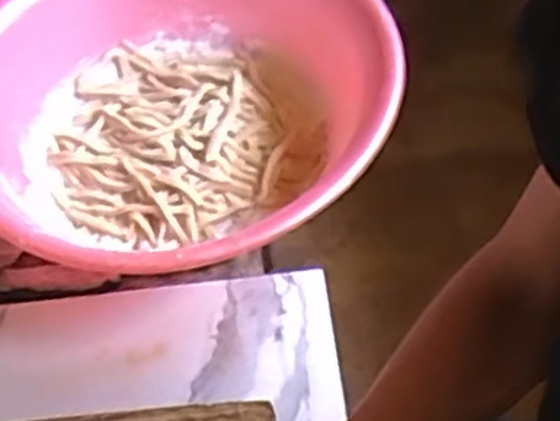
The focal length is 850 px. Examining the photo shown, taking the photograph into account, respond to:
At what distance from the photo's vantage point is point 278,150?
0.850 metres

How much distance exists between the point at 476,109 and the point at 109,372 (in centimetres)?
148.4

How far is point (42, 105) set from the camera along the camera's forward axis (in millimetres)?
890

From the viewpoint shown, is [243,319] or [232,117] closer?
[243,319]

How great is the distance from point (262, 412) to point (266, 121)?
32.6cm

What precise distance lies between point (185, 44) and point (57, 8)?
14.4 cm

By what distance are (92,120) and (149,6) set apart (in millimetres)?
143

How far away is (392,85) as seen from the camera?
2.451ft

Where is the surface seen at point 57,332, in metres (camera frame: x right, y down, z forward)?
(-0.199, 0.109, 0.743)

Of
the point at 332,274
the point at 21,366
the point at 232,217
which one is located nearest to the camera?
the point at 21,366

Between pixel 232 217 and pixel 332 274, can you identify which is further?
pixel 332 274

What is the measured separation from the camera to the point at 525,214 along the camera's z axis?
1.521ft

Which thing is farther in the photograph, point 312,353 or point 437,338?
point 312,353

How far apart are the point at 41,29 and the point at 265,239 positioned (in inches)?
15.29

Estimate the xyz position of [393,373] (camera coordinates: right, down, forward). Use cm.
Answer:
(6.5, 9.4, 49.8)

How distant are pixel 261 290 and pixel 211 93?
9.52 inches

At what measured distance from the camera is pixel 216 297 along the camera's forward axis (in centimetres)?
76.2

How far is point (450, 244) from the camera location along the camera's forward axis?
1800mm

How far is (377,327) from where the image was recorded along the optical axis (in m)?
1.718

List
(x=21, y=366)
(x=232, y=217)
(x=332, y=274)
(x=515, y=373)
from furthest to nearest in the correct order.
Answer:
1. (x=332, y=274)
2. (x=232, y=217)
3. (x=21, y=366)
4. (x=515, y=373)

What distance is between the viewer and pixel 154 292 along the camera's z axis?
765mm

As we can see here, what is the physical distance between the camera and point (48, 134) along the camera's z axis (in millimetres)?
886

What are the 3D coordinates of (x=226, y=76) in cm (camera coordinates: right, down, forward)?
(-5.9, -14.2, 91.9)
